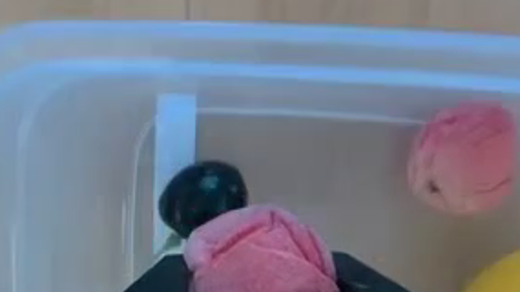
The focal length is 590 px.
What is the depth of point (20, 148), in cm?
17.8
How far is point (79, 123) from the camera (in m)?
0.175
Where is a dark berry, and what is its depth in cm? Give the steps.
Location: (203, 192)
Edges: (161, 216), (239, 173)
Size in the image = sqrt((239 - 161)**2 + (216 - 173)**2) = 89 px
True size ~ 2.6 cm
Depth = focal length * true size / size in the image = 590 * 2.6 / 89 = 17.2 cm
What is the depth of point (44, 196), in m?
0.181
